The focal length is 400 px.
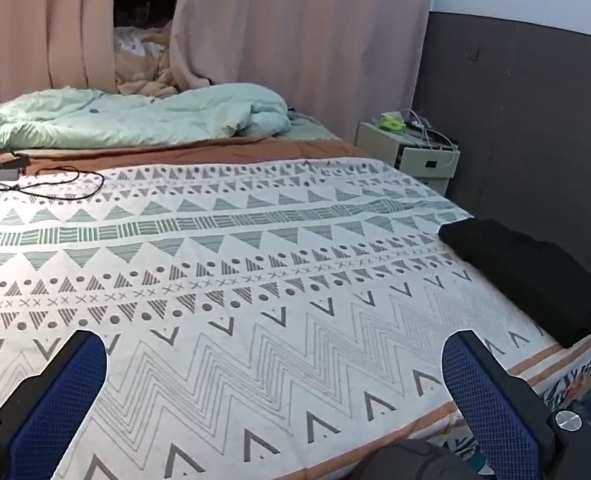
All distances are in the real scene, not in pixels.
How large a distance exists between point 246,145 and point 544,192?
131.2 centimetres

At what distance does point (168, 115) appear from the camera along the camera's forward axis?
1391 millimetres

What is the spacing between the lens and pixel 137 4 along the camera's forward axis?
1.710m

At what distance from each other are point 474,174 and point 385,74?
0.720 m

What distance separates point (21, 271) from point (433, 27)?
2313 mm

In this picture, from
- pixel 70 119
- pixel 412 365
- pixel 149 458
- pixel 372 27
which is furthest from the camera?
pixel 372 27

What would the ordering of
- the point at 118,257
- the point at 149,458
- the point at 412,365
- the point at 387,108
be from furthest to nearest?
the point at 387,108
the point at 118,257
the point at 412,365
the point at 149,458

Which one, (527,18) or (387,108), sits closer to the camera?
(527,18)

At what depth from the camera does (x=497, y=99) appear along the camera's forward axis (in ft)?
5.644

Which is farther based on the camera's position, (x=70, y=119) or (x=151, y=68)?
(x=151, y=68)

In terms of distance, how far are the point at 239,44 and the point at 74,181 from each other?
1.120 m

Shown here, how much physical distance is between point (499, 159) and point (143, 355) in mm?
1841

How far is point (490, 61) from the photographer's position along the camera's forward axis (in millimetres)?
1706

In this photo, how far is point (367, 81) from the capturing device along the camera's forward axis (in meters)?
2.000

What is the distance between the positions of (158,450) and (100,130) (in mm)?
1091

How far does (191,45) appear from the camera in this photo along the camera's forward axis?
1561 mm

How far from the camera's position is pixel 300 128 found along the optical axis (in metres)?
1.652

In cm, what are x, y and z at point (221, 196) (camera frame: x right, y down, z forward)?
(-17.5, -10.2, 93.6)

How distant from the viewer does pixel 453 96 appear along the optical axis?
1.975 m

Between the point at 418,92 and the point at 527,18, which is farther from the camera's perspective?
the point at 418,92

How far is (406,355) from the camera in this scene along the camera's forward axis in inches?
21.20

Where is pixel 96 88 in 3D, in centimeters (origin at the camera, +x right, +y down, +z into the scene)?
(-83.5, -62.9, 145.8)

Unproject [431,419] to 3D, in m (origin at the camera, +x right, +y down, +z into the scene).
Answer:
(0.169, 0.222, 0.444)
